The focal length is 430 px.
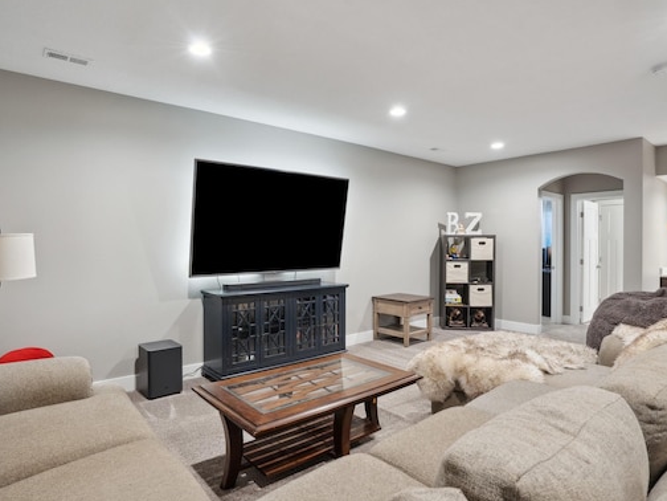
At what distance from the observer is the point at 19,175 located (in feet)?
9.80

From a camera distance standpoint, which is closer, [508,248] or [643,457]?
[643,457]

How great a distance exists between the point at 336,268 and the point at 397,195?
150cm

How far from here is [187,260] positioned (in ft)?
12.5

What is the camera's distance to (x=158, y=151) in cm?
362

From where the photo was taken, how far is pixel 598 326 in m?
3.25

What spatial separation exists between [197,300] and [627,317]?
340 centimetres

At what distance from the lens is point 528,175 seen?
5.86 metres

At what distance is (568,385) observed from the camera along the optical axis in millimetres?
2419

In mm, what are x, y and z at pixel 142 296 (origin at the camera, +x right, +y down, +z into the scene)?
(-1619, 385, 3550)

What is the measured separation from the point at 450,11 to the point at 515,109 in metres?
1.93

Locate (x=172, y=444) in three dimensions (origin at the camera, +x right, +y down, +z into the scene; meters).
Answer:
(-0.98, 1.18, 2.57)

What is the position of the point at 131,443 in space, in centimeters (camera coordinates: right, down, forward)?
(-78, 74, 162)

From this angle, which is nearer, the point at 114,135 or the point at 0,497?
the point at 0,497

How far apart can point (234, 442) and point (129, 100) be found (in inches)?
112

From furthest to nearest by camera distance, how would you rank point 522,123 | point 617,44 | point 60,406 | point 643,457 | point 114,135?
point 522,123
point 114,135
point 617,44
point 60,406
point 643,457

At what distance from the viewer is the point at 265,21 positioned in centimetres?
235

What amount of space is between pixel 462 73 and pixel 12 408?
3.35 m

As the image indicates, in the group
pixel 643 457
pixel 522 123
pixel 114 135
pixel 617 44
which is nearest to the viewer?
pixel 643 457

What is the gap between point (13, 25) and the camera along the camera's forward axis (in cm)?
234

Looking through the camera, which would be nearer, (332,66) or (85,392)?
(85,392)

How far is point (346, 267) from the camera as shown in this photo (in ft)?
16.8

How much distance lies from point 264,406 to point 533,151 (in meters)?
5.02
